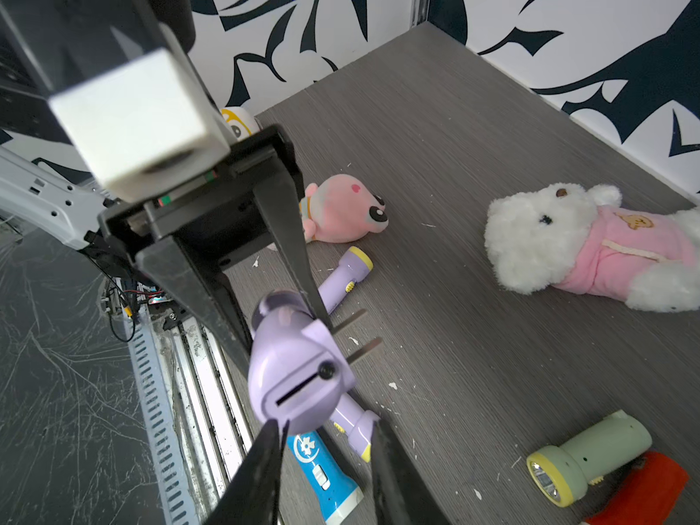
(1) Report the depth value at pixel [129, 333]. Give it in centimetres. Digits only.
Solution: 45.3
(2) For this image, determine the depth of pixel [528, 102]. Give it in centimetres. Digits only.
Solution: 58.6
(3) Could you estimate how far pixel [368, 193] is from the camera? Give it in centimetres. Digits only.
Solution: 44.1
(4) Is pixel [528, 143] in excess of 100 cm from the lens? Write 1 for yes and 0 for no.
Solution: 0
